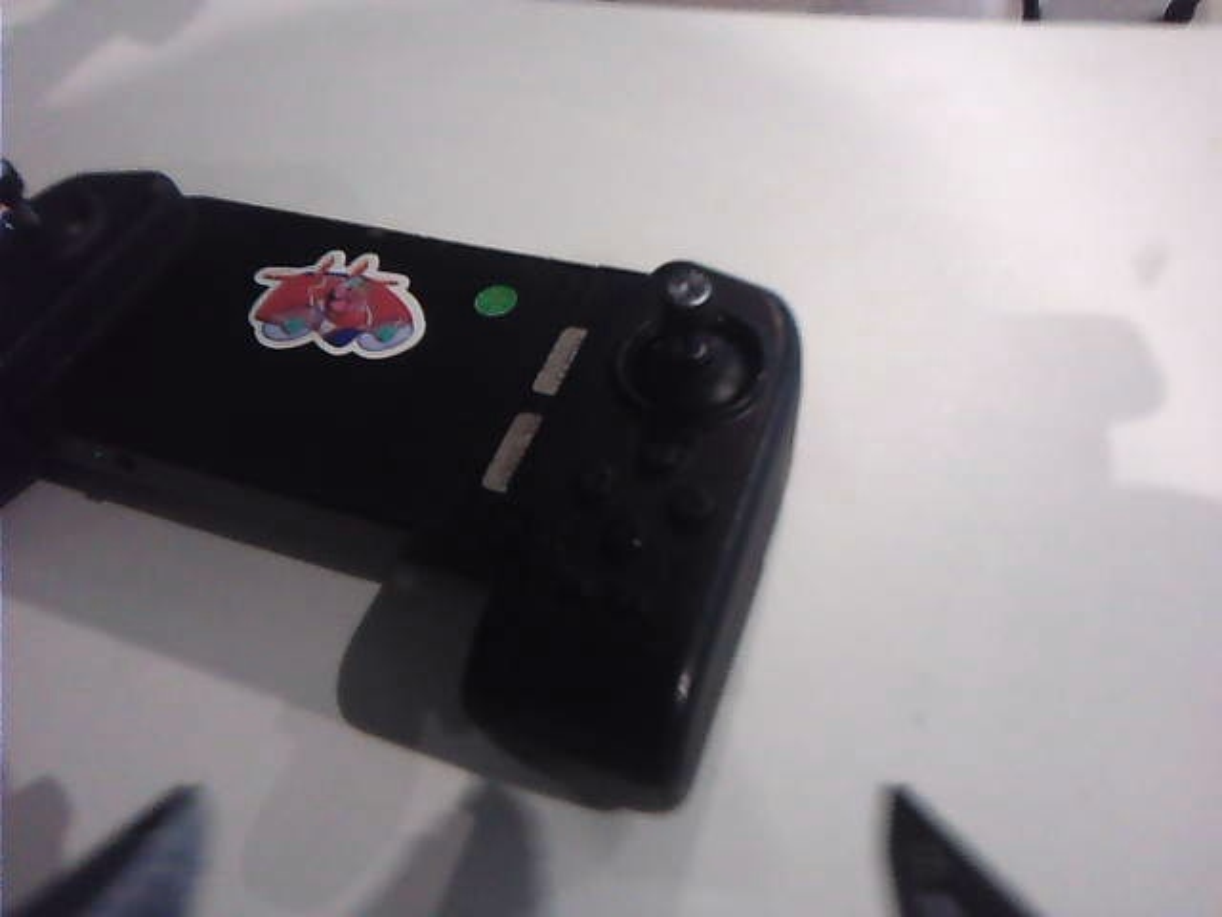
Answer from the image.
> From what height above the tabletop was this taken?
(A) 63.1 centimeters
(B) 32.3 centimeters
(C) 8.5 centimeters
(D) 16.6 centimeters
D
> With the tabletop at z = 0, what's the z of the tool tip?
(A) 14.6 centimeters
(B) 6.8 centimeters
B
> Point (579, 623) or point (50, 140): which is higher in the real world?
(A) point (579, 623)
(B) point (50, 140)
A
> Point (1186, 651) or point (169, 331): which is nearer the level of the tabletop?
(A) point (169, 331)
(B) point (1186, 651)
B
